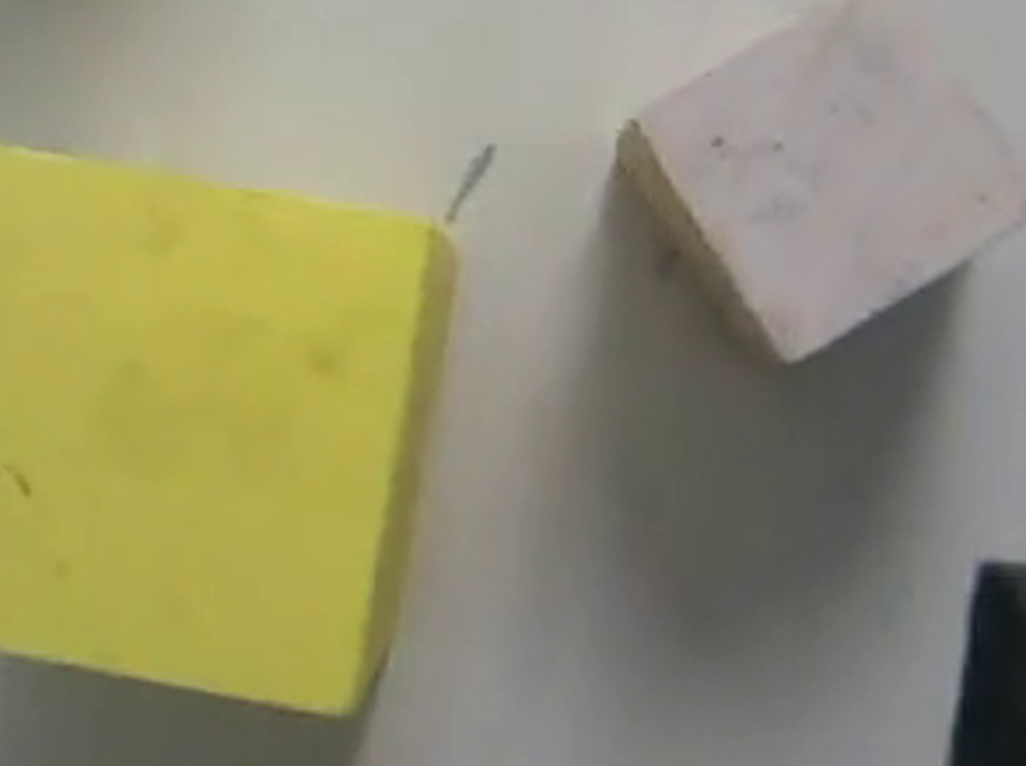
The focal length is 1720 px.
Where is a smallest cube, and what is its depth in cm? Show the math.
Position in the image: (824, 176)
Edges: (742, 52), (909, 295)
Size in pixels = √((909 − 742)² + (295 − 52)²) = 295 px
Physical size ≈ 3.8 cm
Distance = focal length × physical size / size in pixels = 1720 × 3.8 / 295 = 22.2 cm
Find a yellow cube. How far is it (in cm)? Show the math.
Position in the image: (176, 372)
Edges: (124, 673), (212, 188)
Size in pixels = √((212 − 124)² + (673 − 188)²) = 493 px
Physical size ≈ 5.9 cm
Distance = focal length × physical size / size in pixels = 1720 × 5.9 / 493 = 20.6 cm
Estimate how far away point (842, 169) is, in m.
0.23
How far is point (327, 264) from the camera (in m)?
0.21
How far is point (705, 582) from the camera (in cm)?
26.0
